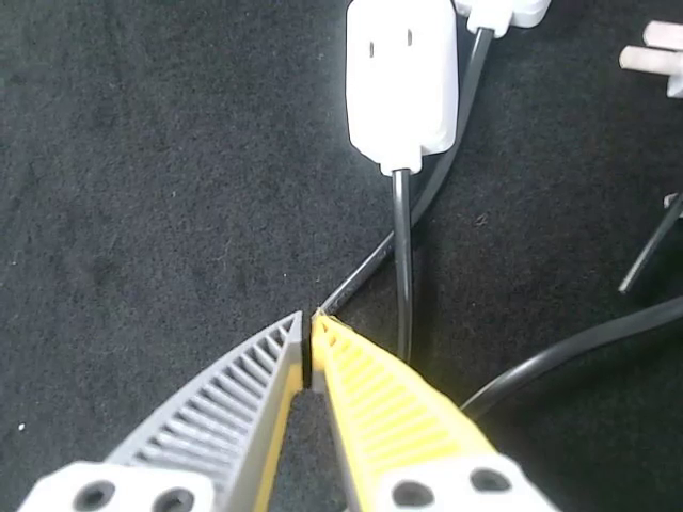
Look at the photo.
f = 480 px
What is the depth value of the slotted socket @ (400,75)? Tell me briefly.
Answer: About 0.140 m from the camera.
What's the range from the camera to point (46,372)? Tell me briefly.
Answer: Close to 0.184 m.
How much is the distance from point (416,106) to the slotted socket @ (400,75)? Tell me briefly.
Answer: Around 0.011 m.
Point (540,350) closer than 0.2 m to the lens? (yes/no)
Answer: Yes.
